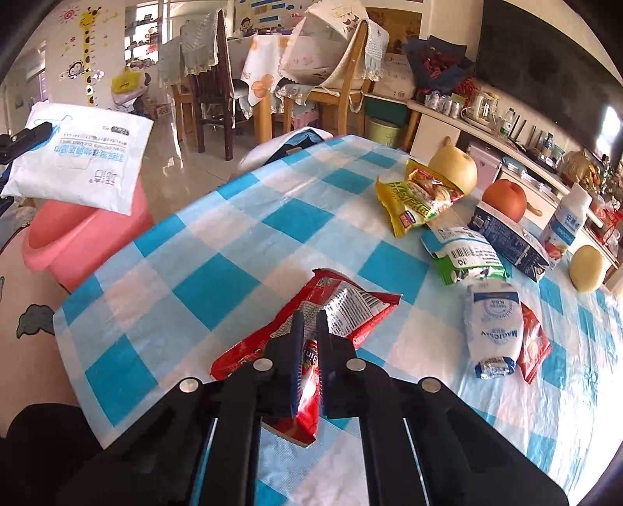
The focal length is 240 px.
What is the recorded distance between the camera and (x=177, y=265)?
0.191 meters

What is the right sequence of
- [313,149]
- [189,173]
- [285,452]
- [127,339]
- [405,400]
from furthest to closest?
1. [189,173]
2. [313,149]
3. [127,339]
4. [285,452]
5. [405,400]

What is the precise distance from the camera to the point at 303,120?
1.612m

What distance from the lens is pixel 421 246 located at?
0.764ft

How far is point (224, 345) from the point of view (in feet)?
0.488

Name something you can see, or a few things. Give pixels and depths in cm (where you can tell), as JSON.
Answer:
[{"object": "bottle", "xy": [569, 222]}, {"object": "red sachet", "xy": [535, 346]}, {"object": "blue-checked tablecloth", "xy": [234, 249], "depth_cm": 21.0}, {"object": "blue carton", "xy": [510, 241], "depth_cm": 22.1}, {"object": "white packet", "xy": [82, 164]}, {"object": "green-white wrapper", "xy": [463, 253], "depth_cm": 19.5}]

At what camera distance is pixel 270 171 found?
12.00 inches

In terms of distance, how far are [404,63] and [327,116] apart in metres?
0.811

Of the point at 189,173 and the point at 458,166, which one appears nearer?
the point at 458,166

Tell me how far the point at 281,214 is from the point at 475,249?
20.6 cm

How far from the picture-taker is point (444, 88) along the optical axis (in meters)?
0.978

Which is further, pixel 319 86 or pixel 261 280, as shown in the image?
pixel 319 86

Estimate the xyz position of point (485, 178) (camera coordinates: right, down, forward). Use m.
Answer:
(0.941, -0.431, 1.012)

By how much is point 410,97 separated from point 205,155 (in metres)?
1.368

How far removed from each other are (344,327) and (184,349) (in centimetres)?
11.1

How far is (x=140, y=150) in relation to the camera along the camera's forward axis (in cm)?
15.3

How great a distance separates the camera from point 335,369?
7.6 centimetres

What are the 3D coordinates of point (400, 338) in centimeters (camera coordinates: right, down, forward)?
(6.4, 6.0, 16.2)
